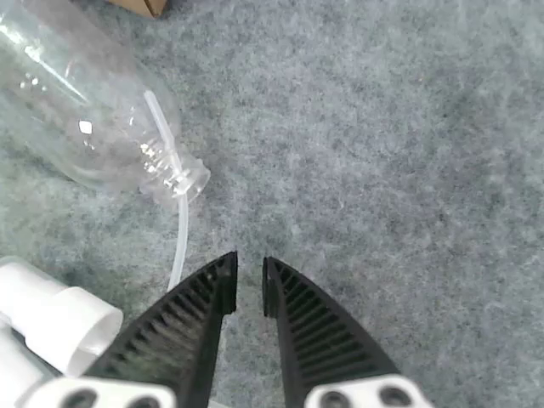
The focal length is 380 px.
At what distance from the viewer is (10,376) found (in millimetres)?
115

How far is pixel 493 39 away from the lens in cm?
15.3

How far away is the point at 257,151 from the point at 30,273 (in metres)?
0.087

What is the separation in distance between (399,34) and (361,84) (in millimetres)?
26

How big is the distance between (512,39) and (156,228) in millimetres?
157

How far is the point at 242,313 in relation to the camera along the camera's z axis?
0.450 feet

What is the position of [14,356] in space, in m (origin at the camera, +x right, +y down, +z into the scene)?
(-0.083, 0.047, 0.119)

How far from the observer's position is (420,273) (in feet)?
0.462

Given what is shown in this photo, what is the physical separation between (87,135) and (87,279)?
5.1 centimetres

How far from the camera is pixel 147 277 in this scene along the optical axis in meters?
0.137

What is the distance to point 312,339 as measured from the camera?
0.297 feet

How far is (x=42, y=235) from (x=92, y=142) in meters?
0.038

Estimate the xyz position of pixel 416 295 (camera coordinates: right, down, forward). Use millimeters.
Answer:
(50, 33, 140)

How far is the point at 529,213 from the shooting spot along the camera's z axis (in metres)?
0.145

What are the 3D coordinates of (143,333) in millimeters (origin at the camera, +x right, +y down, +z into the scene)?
(-31, 30, 88)

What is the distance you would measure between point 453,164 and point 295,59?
0.073m

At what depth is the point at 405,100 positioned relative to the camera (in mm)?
149

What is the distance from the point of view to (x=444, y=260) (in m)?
0.142
